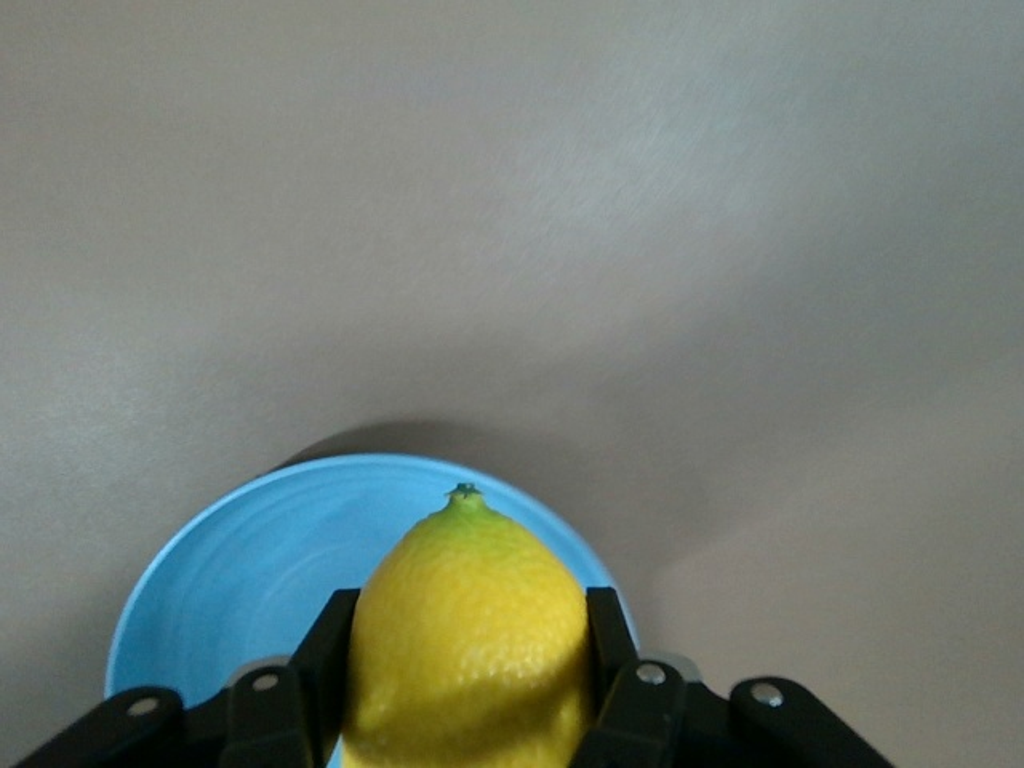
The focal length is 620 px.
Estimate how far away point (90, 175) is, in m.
0.223
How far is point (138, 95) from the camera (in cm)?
21.9
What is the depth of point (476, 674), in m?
0.120
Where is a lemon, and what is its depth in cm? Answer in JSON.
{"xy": [468, 652], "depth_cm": 12.2}
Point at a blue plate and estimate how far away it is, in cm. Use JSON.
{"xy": [236, 588], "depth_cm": 23.7}
